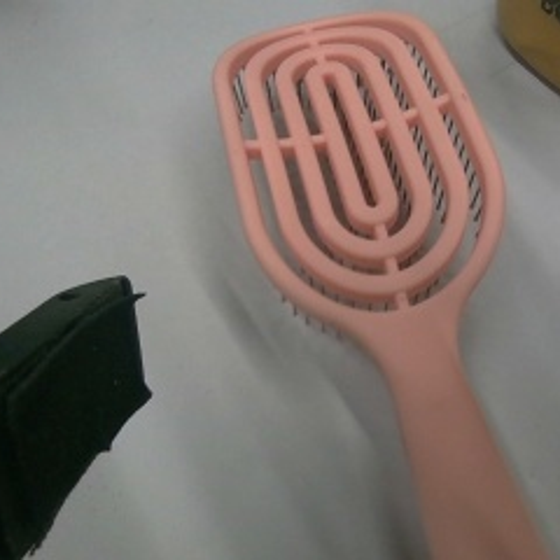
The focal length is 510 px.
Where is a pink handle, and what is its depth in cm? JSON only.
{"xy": [477, 519], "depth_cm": 11.1}
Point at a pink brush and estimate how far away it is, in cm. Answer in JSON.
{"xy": [365, 159], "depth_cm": 14.5}
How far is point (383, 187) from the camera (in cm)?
14.1
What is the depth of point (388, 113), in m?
0.149
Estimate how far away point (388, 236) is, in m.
0.141
